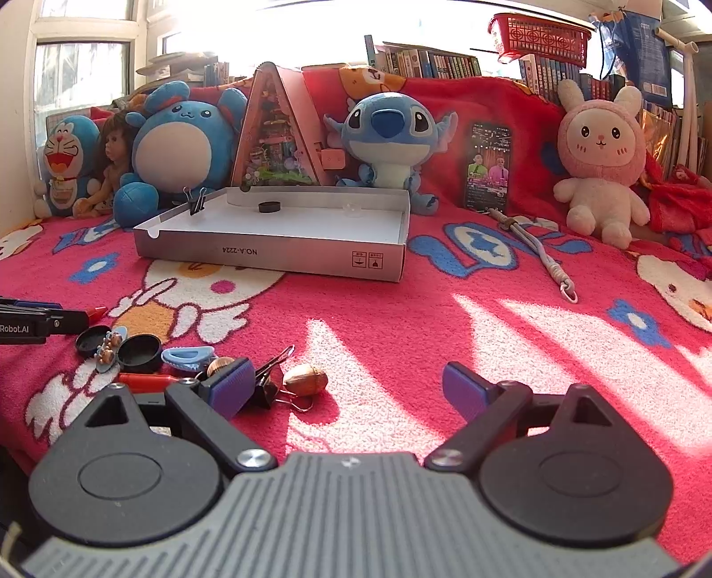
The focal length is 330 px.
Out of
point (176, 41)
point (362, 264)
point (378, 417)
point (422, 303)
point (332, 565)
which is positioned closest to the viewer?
point (332, 565)

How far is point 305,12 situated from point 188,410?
93.7cm

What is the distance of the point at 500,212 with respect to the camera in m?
0.47

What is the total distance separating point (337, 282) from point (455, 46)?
1.978 feet

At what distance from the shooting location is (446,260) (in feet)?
1.08

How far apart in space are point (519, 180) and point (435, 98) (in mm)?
209

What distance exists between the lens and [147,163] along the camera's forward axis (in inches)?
18.37

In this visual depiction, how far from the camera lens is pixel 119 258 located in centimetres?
33.4

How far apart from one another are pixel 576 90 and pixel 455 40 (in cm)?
28.9

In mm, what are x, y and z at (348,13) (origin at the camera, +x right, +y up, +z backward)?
(-8, 677, -628)

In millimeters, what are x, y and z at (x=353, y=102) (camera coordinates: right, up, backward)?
(3, 326, -537)

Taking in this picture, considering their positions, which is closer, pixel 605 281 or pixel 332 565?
pixel 332 565

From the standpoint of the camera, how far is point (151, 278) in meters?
0.29

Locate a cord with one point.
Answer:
(547, 261)

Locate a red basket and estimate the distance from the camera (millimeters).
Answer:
(540, 38), 429 millimeters

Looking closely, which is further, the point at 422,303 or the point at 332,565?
the point at 422,303

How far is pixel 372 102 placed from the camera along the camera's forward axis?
43.9 cm

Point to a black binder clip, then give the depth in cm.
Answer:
[269,385], 16.8 cm

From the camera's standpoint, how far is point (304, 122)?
1.593 feet

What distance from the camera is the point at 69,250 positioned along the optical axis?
0.36 meters

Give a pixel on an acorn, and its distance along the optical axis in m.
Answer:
(306, 380), 0.169 m
